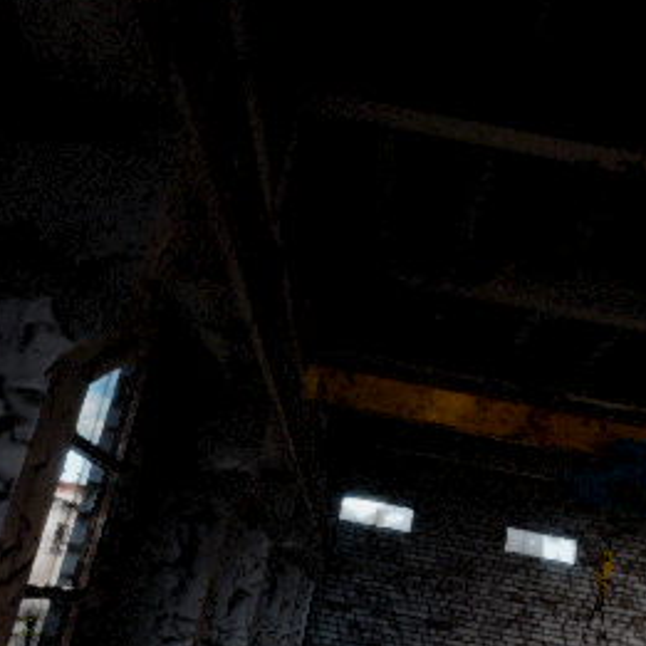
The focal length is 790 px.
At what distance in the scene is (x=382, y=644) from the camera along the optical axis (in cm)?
2780

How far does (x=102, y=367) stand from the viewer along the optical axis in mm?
3527

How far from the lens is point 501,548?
28.8 metres

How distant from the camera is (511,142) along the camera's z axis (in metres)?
9.14

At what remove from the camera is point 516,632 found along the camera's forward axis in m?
27.7

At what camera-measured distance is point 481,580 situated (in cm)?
2845
